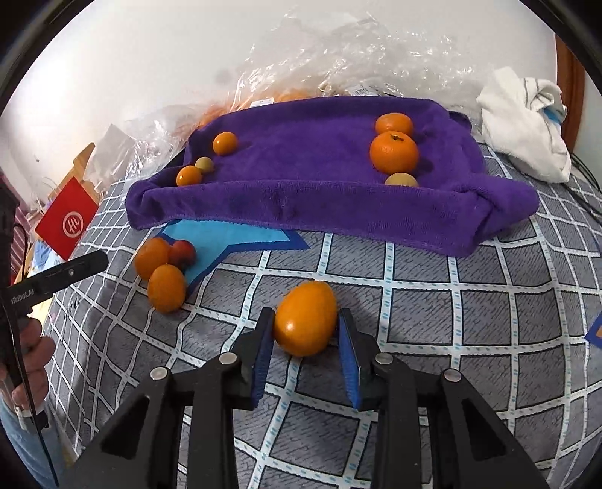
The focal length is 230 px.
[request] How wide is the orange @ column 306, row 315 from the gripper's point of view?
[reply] Approximately 1.2 in
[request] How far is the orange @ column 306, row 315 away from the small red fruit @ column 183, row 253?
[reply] Approximately 4.8 in
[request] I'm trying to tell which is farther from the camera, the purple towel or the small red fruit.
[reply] The purple towel
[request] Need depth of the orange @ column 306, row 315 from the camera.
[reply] Approximately 4.1 in
